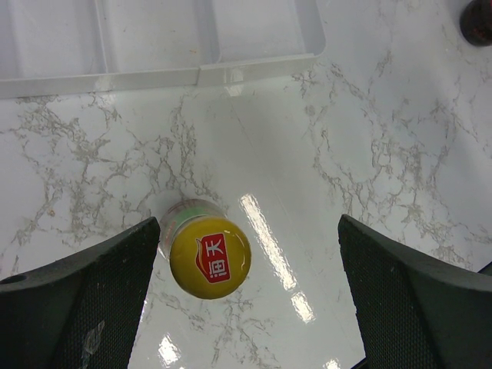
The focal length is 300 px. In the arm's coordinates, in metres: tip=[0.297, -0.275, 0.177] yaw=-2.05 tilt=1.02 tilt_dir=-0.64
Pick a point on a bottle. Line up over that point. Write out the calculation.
Bottle: pixel (207, 251)
Going straight down, the gripper lands at: (210, 222)
Gap right in the picture ≈ -0.021 m
Gap up in the picture ≈ -0.011 m
Picture right, in the arm's axes = (cos(yaw), sin(yaw)) = (cos(-2.05), sin(-2.05)) = (-0.461, -0.887)
Picture up, in the arm's axes = (-sin(yaw), cos(yaw)) = (0.887, -0.461)
Move = gap right · picture right + gap up · picture up = -0.021 · (-0.461, -0.887) + (-0.011) · (0.887, -0.461) = (0.000, 0.024) m
New position = tip + move = (0.297, -0.275) + (0.000, 0.024) = (0.297, -0.251) m
Distance to move = √(0.000² + 0.024²) = 0.024 m
Lined up before moving (within 0.02 m)? 0.024 ≥ 0.02, so no
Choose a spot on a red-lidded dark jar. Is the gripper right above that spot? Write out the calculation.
Red-lidded dark jar: pixel (475, 21)
Going straight down, the gripper lands at: (210, 222)
Gap right in the picture ≈ 0.335 m
Gap up in the picture ≈ 0.255 m
Picture right, in the arm's axes = (cos(yaw), sin(yaw)) = (cos(-2.05), sin(-2.05)) = (-0.461, -0.887)
Picture up, in the arm's axes = (-sin(yaw), cos(yaw)) = (0.887, -0.461)
Move = gap right · picture right + gap up · picture up = 0.335 · (-0.461, -0.887) + 0.255 · (0.887, -0.461) = (0.072, -0.415) m
New position = tip + move = (0.297, -0.275) + (0.072, -0.415) = (0.369, -0.690) m
Distance to move = √(0.072² + (-0.415)²) = 0.421 m
Lined up (within 0.02 m)? 0.421 ≥ 0.02, so no
